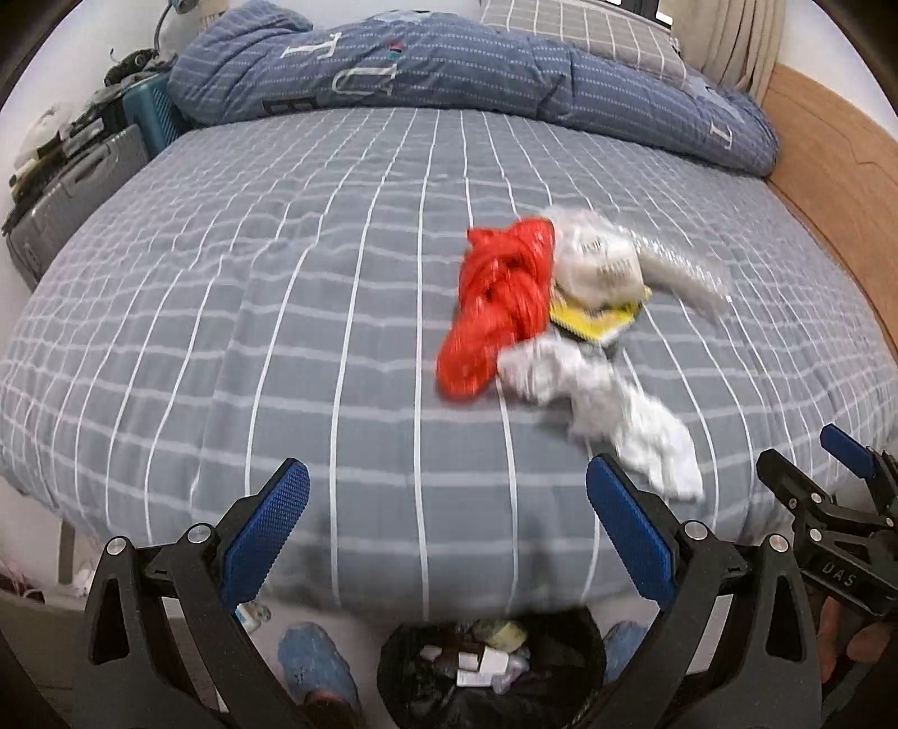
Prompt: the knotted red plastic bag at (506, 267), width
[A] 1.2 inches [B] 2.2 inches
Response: [B]

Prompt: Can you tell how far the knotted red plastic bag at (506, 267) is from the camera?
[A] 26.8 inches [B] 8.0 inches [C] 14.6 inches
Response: [B]

